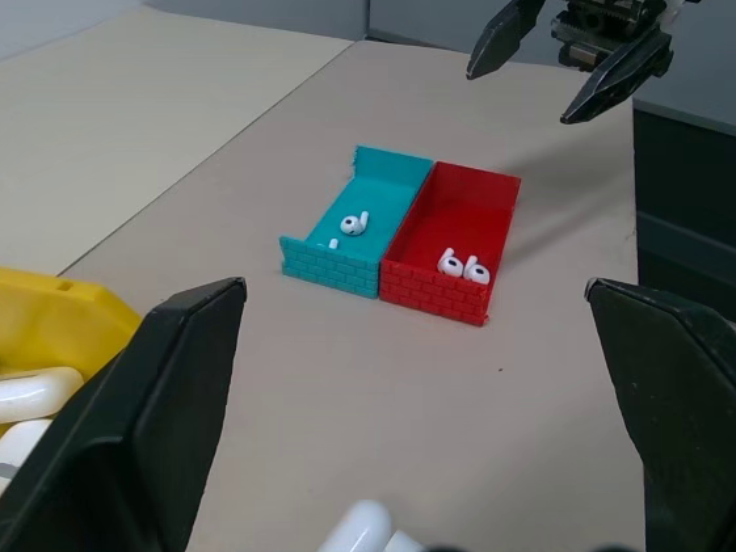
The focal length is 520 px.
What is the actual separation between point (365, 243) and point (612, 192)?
0.21 metres

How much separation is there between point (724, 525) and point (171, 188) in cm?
43.3

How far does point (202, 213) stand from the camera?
403 mm

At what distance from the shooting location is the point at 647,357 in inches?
3.27

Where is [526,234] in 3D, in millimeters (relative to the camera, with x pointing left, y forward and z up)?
(-118, 384, 31)

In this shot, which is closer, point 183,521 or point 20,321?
point 183,521

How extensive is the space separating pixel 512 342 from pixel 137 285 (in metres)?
0.24

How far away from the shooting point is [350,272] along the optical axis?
1.073ft

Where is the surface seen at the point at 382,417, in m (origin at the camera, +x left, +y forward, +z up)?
(-0.008, 0.269, -0.074)

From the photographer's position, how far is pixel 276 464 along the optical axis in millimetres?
250

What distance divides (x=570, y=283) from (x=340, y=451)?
19.1 cm

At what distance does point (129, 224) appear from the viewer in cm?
39.1

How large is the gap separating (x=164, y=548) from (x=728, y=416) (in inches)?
2.96

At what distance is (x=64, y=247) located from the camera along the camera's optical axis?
0.37 m

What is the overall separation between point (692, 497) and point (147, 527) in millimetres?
74

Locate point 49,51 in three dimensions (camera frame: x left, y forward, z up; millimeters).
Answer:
(423, 674, 299)

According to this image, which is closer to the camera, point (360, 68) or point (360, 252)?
point (360, 252)

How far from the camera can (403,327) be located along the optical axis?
31.3 centimetres

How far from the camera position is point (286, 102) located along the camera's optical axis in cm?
56.1

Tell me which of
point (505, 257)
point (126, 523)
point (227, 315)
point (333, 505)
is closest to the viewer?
point (126, 523)

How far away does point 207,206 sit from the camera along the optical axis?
0.41 meters

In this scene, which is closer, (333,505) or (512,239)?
(333,505)

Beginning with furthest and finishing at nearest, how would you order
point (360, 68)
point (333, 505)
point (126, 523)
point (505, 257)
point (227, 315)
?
point (360, 68) > point (505, 257) > point (333, 505) > point (227, 315) > point (126, 523)
